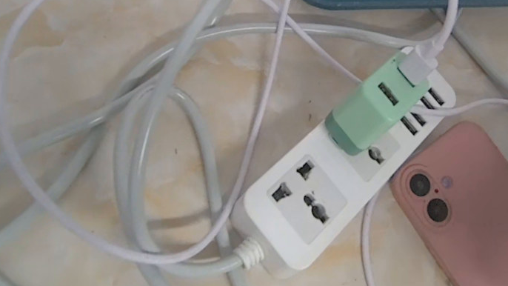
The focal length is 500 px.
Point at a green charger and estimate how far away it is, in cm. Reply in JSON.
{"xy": [377, 107], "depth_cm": 23.7}
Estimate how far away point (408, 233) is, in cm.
30.4
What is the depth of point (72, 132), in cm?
26.2
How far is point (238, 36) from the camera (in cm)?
31.6
